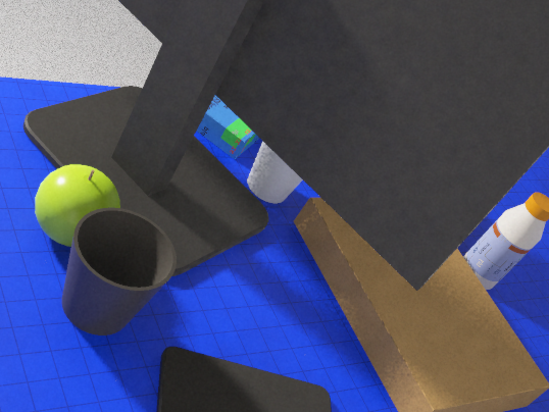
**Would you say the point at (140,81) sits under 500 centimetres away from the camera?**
Yes.

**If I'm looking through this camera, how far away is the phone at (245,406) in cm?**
About 65.4 centimetres.

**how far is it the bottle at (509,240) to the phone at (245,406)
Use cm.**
About 37.9 centimetres.

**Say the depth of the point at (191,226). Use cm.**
About 76.8 centimetres.

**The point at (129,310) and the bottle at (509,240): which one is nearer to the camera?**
The point at (129,310).

